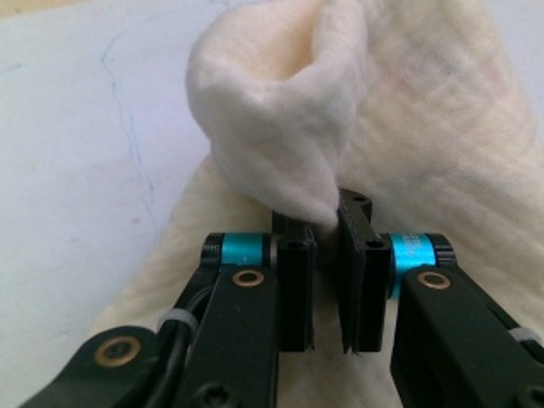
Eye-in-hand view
- From the camera, how far is the surface at 60,51?
[1] 707 mm [2] 367 mm [3] 1362 mm [4] 190 mm
- 4
- From the camera, how far is the surface at 481,320?
[1] 59 mm [2] 31 mm [3] 16 mm
- 1
- From the camera, how far is the surface at 62,208?
[1] 239 mm [2] 139 mm [3] 81 mm [4] 410 mm
- 2
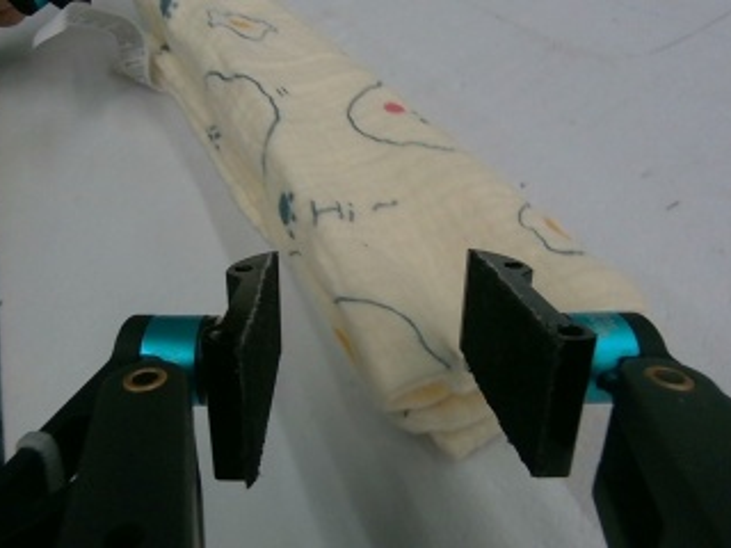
- From the camera, how far is the surface at 670,23?
[1] 316 mm [2] 211 mm
- 2
- From the camera, how far is the surface at 435,432?
[1] 198 mm [2] 127 mm
- 2
- From the camera, how far is the surface at 284,165?
[1] 169 mm [2] 92 mm
- 1
